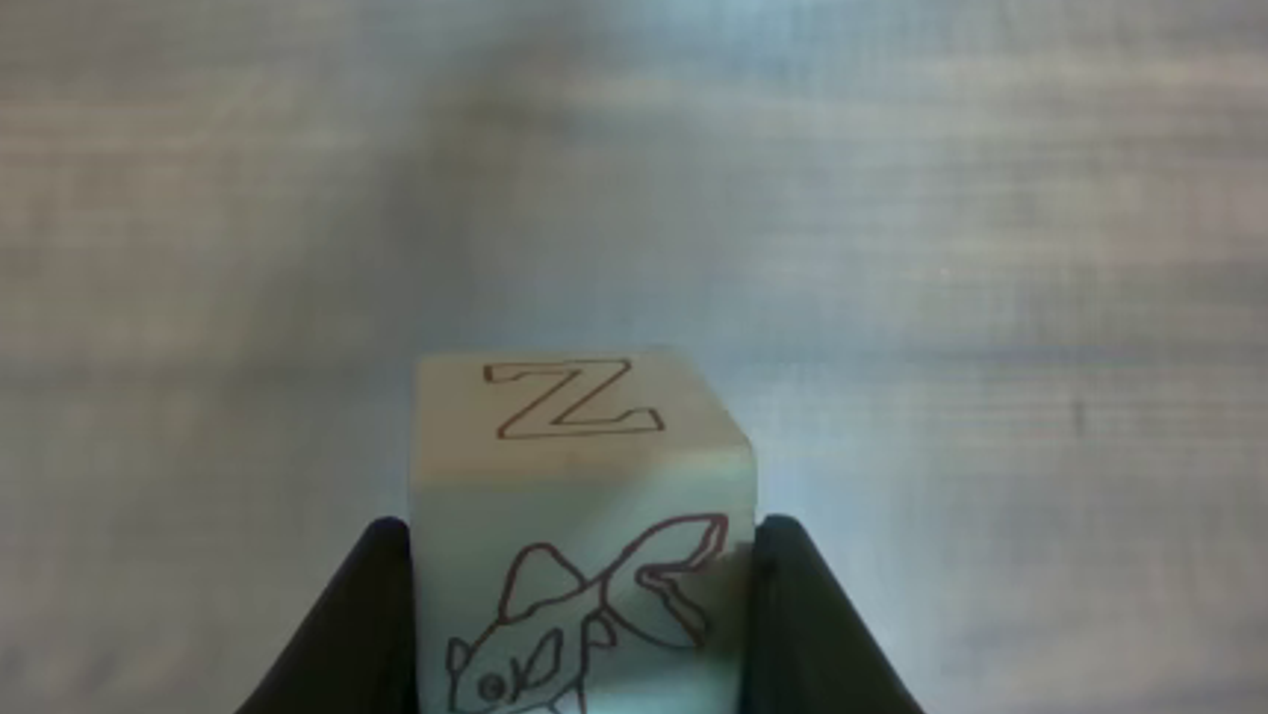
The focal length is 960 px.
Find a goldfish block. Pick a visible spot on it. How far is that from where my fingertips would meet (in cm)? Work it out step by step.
Where the fingertips would meet: at (555, 573), depth ≈ 9.5 cm
Goldfish block: at (585, 485), depth ≈ 8.0 cm
Forward = object depth - fingertip depth = 8.0 - 9.5 = -1.5 cm
Right of the fingertips ≈ 0.3 cm
Down from the fingertips ≈ -1.3 cm
Straight-line distance = √(forward² + right² + down²) = √((-1.5)² + 0.3² + (-1.3)²) = 2.0 cm
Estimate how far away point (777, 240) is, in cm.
24.9
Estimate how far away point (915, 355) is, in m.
0.254
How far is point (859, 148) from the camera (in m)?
0.242
